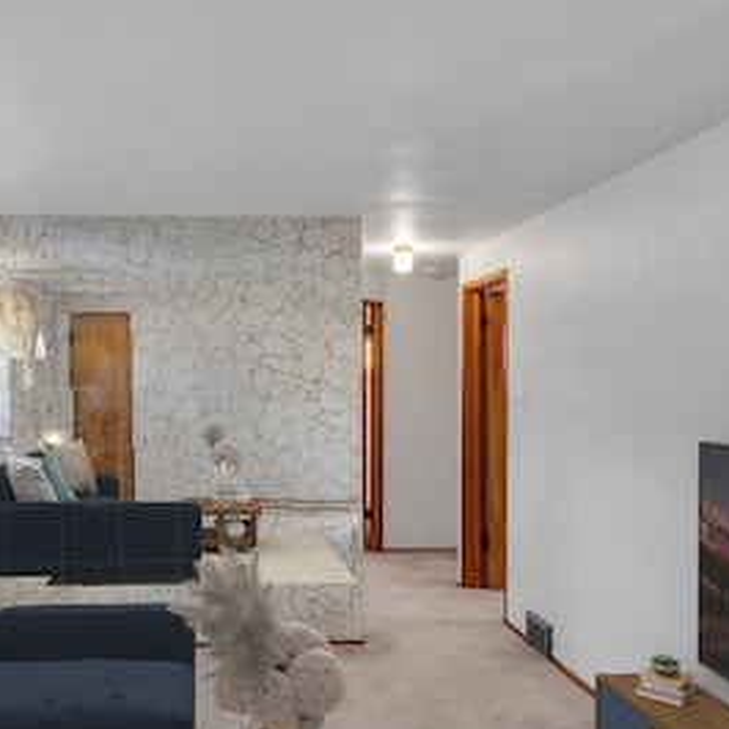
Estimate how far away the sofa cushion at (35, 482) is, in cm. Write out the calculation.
Edge pixels: (5, 461), (58, 500)
Real size ≈ 38.0 cm
Size in pixels = √((58 − 5)² + (500 − 461)²) = 66 px
Focal length ≈ 910 px
Depth = focal length × real size / size in pixels = 910 × 38.0 / 66 = 523.9 cm
